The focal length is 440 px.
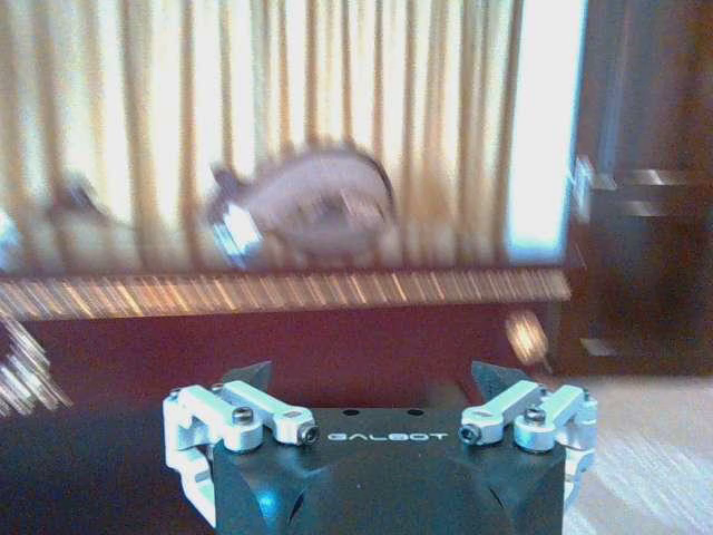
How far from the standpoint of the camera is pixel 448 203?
2.703 metres

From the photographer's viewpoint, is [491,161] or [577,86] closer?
[577,86]

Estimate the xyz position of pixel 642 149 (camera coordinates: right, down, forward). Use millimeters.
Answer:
(1225, -509, 1828)

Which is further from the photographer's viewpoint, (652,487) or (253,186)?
(253,186)

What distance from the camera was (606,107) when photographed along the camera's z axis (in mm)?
1799

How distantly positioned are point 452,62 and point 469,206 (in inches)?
34.10

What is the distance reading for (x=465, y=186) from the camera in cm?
275.4

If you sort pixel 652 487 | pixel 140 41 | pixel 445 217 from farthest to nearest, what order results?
pixel 445 217 > pixel 140 41 > pixel 652 487

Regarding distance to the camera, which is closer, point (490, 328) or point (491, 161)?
point (490, 328)

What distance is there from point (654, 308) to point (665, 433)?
23.12 inches

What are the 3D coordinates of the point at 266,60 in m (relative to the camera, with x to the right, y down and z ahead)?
(-0.468, -1.144, 2.365)

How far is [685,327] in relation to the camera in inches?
77.68

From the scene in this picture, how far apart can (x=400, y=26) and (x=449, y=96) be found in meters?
0.487

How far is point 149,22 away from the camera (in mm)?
2199

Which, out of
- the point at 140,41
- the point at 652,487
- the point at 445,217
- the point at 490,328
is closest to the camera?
the point at 490,328

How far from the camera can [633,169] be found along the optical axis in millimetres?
1843

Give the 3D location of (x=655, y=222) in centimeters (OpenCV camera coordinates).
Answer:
(131.9, -20.8, 188.3)

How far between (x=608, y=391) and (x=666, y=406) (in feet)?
0.701

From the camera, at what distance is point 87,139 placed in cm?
223.5

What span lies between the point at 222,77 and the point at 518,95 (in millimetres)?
1750

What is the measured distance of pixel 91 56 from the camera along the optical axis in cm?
217.0

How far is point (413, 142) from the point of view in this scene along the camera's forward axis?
262.8cm

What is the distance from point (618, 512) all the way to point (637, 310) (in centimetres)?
104.9
